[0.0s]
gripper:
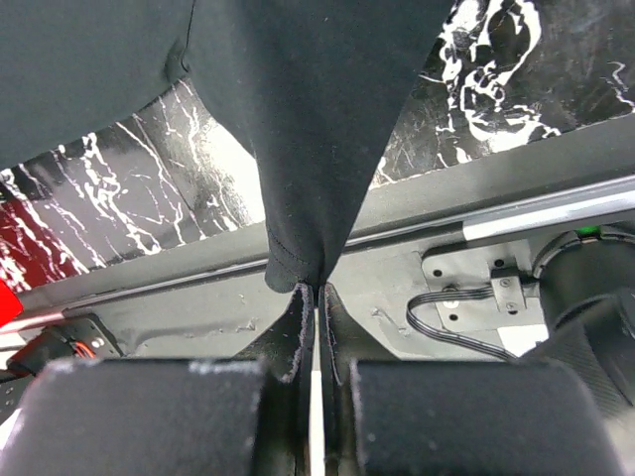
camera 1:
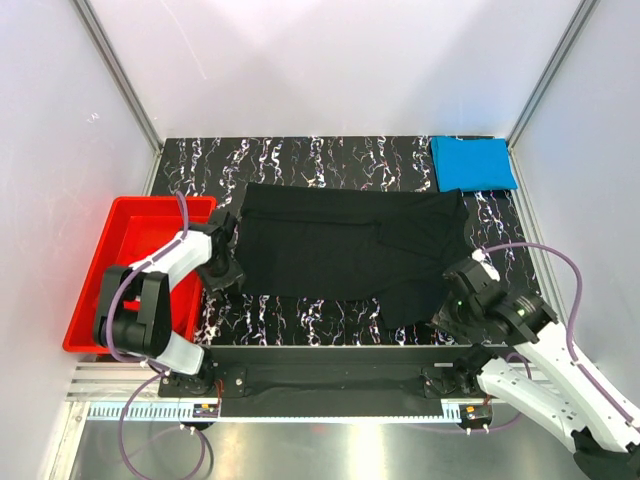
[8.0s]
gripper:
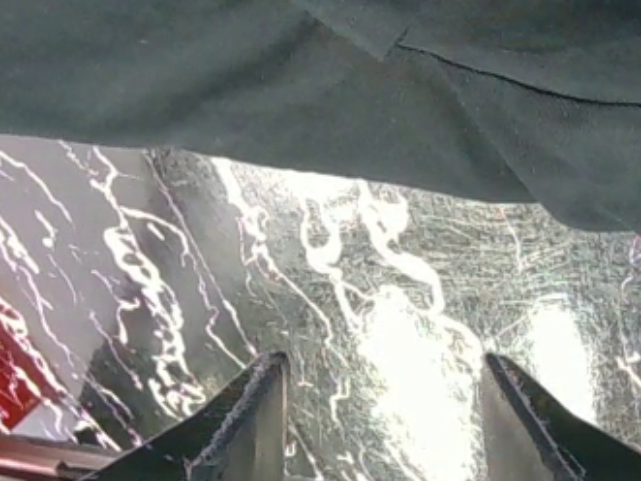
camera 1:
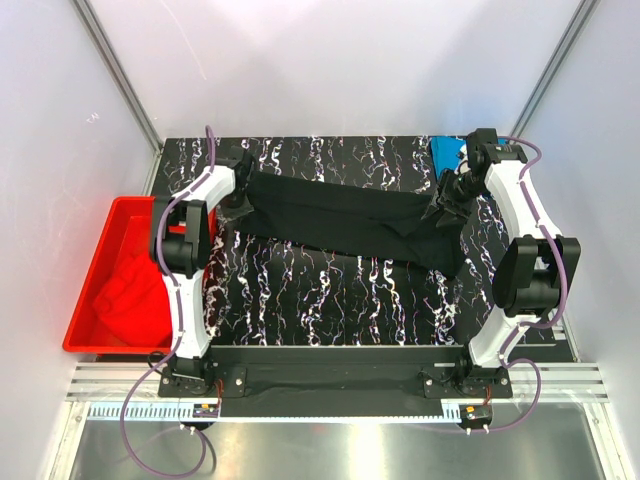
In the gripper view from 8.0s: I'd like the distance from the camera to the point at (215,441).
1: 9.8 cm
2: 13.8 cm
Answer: 1
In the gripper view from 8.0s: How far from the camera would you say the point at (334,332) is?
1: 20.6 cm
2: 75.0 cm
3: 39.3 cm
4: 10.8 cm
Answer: 3
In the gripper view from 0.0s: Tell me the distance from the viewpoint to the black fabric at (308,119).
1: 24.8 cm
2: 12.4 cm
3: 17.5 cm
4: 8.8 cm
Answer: 1
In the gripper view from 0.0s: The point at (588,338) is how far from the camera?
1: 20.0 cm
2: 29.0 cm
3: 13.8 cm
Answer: 3
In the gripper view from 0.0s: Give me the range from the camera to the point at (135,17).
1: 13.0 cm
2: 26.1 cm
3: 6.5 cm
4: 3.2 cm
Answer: 2
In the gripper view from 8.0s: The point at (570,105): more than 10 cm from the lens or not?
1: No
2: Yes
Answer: 2
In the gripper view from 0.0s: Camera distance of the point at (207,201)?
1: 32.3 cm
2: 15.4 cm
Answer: 1
